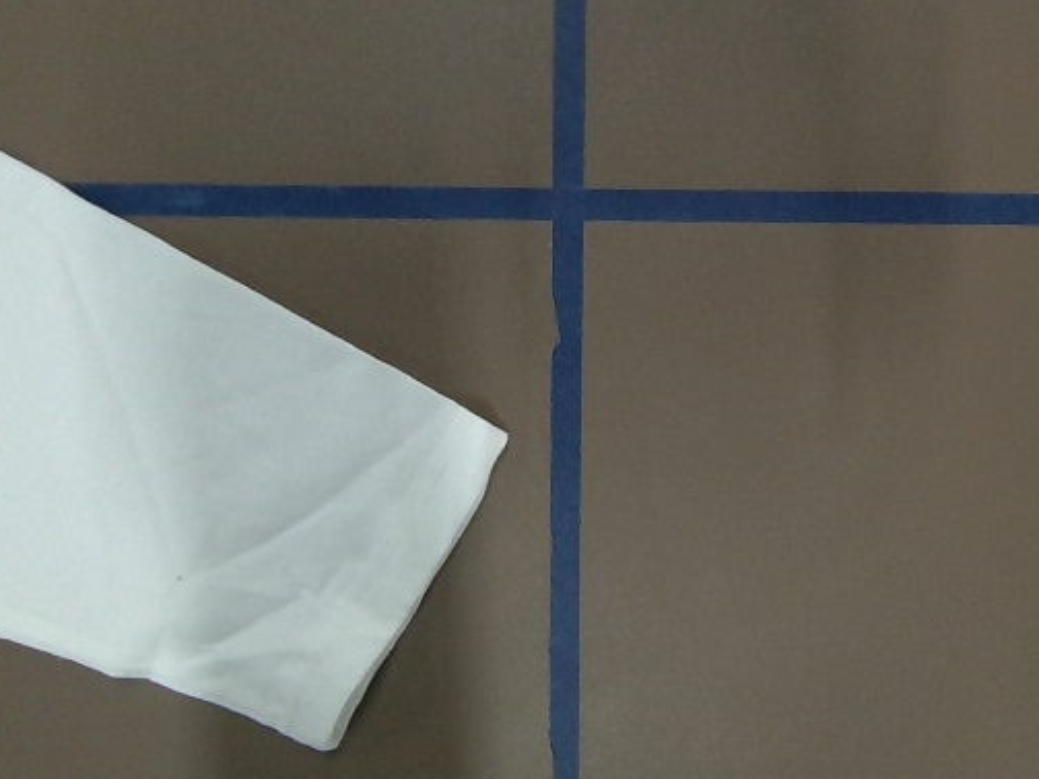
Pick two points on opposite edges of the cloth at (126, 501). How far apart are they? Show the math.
Real span ~ 13.8 cm
Endpoints: (46, 649), (244, 288)
Apparent span = sqrt((244 - 46)**2 + (649 - 288)**2) = 412 px
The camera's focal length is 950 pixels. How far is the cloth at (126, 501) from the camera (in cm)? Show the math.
Distance = focal length * real span / apparent span = 950 * 13.8 / 412 = 31.8 cm
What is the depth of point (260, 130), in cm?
29.8
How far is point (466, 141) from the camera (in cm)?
29.9
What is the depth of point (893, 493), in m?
0.312
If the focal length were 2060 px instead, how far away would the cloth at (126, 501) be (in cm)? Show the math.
Distance = focal length * real span / apparent span = 2060 * 13.8 / 412 = 69.0 cm
